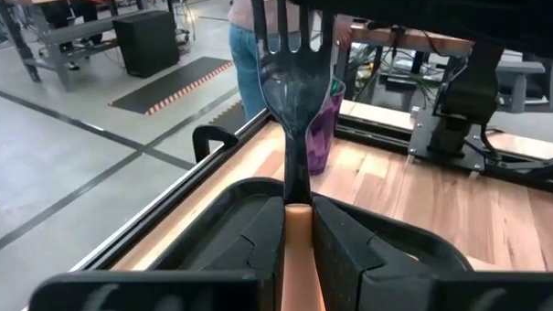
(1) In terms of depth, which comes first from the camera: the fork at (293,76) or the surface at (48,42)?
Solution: fork at (293,76)
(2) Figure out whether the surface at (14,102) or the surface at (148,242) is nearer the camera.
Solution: surface at (148,242)
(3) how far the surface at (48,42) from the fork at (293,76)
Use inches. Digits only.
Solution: 136.0
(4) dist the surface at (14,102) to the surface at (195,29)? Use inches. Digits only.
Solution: 112.3
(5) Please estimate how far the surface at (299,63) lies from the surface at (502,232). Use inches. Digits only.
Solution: 19.1
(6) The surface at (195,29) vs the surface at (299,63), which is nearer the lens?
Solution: surface at (299,63)
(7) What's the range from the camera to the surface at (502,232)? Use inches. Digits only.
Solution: 16.9
